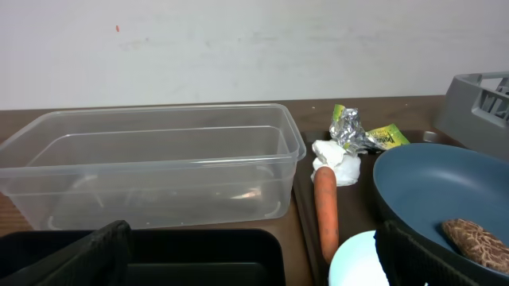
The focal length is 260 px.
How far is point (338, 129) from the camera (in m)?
0.418
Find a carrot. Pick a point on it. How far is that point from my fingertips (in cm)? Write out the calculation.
Where the fingertips would meet: at (253, 234), depth ≈ 9.5 cm
Carrot: at (326, 195), depth ≈ 30.9 cm
Forward = object depth - fingertip depth = 30.9 - 9.5 = 21.4 cm
Right of the fingertips ≈ 8.5 cm
Down from the fingertips ≈ 2.9 cm
Straight-line distance = sqrt(forward^2 + right^2 + down^2) = sqrt(21.4^2 + 8.5^2 + 2.9^2) = 23.2 cm
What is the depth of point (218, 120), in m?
0.358
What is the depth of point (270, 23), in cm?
53.0
